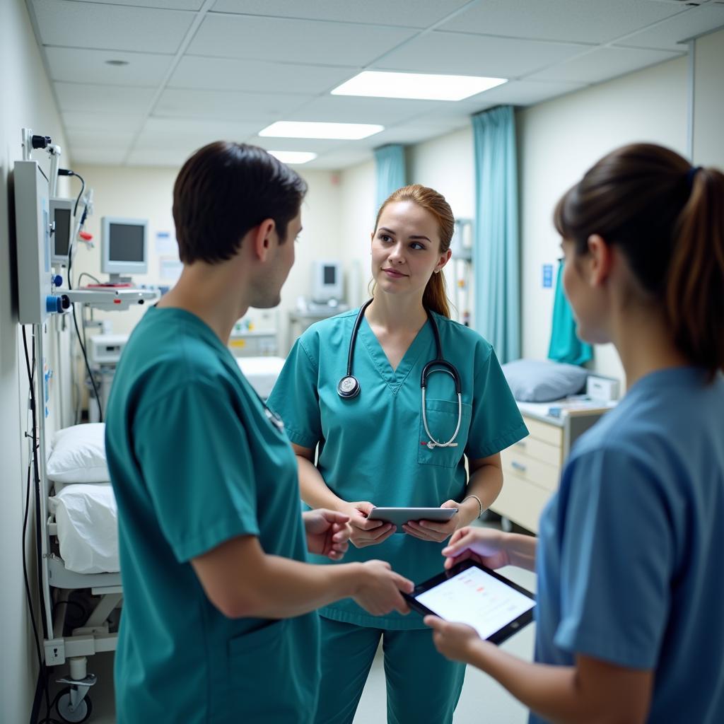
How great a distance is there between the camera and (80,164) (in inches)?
281

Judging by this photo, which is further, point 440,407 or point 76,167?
point 76,167

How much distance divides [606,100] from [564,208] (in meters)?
3.48

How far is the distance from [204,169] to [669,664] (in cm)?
82

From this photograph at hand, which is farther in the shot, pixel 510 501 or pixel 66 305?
pixel 510 501

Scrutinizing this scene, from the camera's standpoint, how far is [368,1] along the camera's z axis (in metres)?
2.68

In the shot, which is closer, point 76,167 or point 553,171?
point 553,171

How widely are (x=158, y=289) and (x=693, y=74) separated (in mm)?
2752

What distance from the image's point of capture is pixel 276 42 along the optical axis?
3.20m

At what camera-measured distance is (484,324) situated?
4949 mm

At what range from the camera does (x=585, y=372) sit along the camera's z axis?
4.13 meters

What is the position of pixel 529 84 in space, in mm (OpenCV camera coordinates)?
(910, -1510, 4020)

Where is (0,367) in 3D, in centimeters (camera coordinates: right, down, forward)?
(-83, 1, 170)

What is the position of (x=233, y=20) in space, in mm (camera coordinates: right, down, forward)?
(-501, -1331, 2883)

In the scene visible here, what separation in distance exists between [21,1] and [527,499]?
310cm

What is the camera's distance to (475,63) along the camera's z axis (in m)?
3.55

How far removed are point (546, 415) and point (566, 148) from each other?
1654mm

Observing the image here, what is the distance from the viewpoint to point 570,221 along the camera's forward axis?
2.90ft

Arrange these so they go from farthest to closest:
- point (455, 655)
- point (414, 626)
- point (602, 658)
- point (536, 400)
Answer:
point (536, 400), point (414, 626), point (455, 655), point (602, 658)

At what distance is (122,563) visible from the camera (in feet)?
3.54

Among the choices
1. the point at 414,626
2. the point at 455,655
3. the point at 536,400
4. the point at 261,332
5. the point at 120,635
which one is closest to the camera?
the point at 455,655

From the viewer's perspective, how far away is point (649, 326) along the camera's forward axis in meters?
0.84

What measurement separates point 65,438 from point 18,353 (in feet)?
2.90
